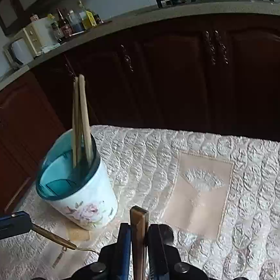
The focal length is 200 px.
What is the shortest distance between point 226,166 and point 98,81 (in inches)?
37.45

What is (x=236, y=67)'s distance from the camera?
0.72m

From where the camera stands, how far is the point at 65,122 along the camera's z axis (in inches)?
58.37

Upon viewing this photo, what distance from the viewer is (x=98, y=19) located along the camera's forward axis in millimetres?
1207

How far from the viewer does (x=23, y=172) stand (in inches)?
48.19

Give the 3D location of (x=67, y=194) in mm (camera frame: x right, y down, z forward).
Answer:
(-100, 73, 254)

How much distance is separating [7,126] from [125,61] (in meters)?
0.85

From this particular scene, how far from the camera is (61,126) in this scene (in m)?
1.52

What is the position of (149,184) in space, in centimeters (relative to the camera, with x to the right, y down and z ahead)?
(1.8, 8.3, 36.3)

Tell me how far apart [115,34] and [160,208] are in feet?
2.72

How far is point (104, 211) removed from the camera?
1.011 ft

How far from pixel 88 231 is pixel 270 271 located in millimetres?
305

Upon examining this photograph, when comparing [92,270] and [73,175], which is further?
[73,175]

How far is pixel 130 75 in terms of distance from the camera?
3.219ft

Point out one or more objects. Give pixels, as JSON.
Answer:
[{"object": "spoon", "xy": [58, 238]}]

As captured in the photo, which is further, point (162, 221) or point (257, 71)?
point (257, 71)

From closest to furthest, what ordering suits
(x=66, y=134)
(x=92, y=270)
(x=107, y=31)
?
1. (x=92, y=270)
2. (x=66, y=134)
3. (x=107, y=31)

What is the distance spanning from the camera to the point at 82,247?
295mm
